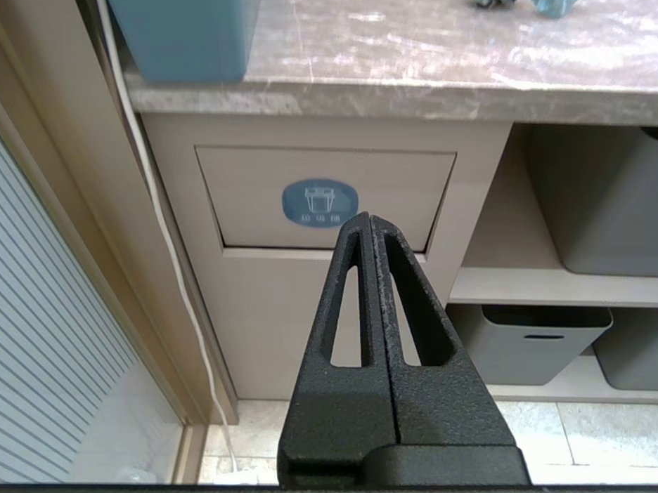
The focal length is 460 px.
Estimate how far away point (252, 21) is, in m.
0.45
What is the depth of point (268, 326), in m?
0.84
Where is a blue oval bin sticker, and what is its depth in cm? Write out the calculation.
Location: (318, 199)
Edges: (282, 202), (358, 202)
Size in the image = 358 − 282 = 76 px
Physical size ≈ 9.9 cm
Distance = focal length × physical size / size in the image = 460 × 9.9 / 76 = 59.9 cm
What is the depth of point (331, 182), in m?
0.57
